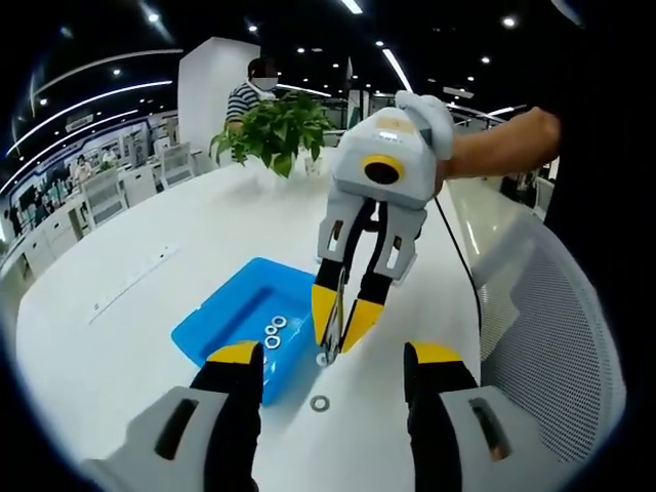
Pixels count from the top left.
camera range to the blue container at (230, 309):
25.0 cm
z offset the point at (435, 223) from the point at (376, 414):
36.4 cm
the point at (451, 300) camera range:
29.9 cm
real distance the point at (435, 223) to the blue container at (230, 309):
51.2 cm
